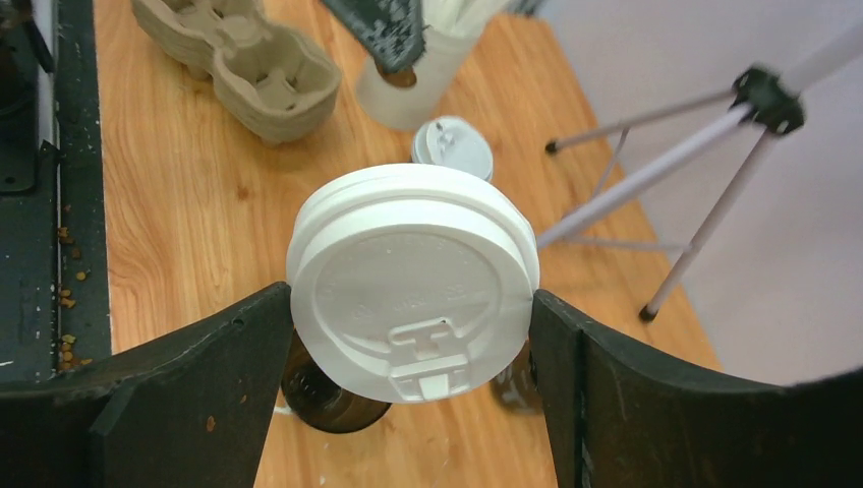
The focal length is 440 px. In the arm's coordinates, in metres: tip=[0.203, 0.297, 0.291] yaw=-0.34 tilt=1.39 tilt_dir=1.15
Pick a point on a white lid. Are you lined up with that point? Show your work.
White lid: pixel (414, 279)
Going straight down, the gripper lands at: (409, 294)
Gap right in the picture ≈ -0.006 m
Gap up in the picture ≈ -0.003 m
Picture right, in the arm's axes = (cos(yaw), sin(yaw)) = (cos(-0.34), sin(-0.34)) = (0.943, -0.333)
Picture up, in the arm's axes = (-sin(yaw), cos(yaw)) = (0.333, 0.943)
Move = gap right × picture right + gap up × picture up = -0.006 × (0.943, -0.333) + (-0.003) × (0.333, 0.943) = (-0.007, -0.001) m
Target = tip + move = (0.203, 0.297) + (-0.007, -0.001) = (0.196, 0.296) m
Length of the move = √((-0.007)² + (-0.001)²) = 0.007 m
Lined up (within 0.02 m)? 0.007 < 0.02, so yes
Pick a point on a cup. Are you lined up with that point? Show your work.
Cup: pixel (400, 97)
Going straight down, the gripper lands at: (409, 294)
Gap right in the picture ≈ 0.069 m, ignoring height (the point only appears left of the landing spot because of the viewpoint)
Gap up in the picture ≈ 0.334 m
Picture right, in the arm's axes = (cos(yaw), sin(yaw)) = (cos(-0.34), sin(-0.34)) = (0.943, -0.333)
Picture up, in the arm's axes = (-sin(yaw), cos(yaw)) = (0.333, 0.943)
Move = gap right × picture right + gap up × picture up = 0.069 × (0.943, -0.333) + 0.334 × (0.333, 0.943) = (0.176, 0.292) m
Target = tip + move = (0.203, 0.297) + (0.176, 0.292) = (0.379, 0.589) m
Length of the move = √(0.176² + 0.292²) = 0.341 m
Lined up (within 0.02 m)? 0.341 ≥ 0.02, so no
